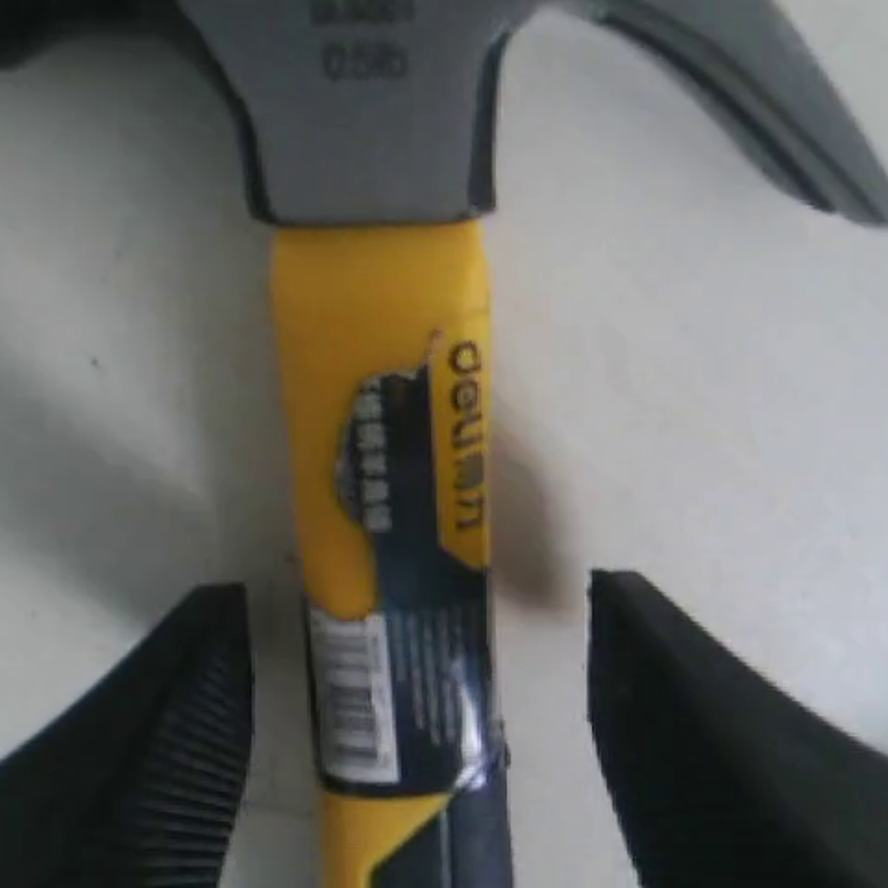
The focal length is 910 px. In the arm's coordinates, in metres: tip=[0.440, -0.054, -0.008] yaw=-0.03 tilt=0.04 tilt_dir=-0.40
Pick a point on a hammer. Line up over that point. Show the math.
Hammer: pixel (363, 100)
Going straight down, the gripper lands at: (416, 645)
Offset right in the image ≈ -0.006 m
Offset up in the image ≈ 0.069 m
Image right, in the arm's axes = (cos(yaw), sin(yaw)) = (cos(-0.03), sin(-0.03)) = (1.000, -0.030)
Image up, in the arm's axes = (-sin(yaw), cos(yaw)) = (0.030, 1.000)
Move = offset right × image right + offset up × image up = -0.006 × (1.000, -0.030) + 0.069 × (0.030, 1.000) = (-0.004, 0.069) m
Goal = tip + move = (0.440, -0.054) + (-0.004, 0.069) = (0.436, 0.015) m
Length of the move = √((-0.004)² + 0.069²) = 0.069 m
Already lined up (within 0.02 m)? 0.069 ≥ 0.02, so no
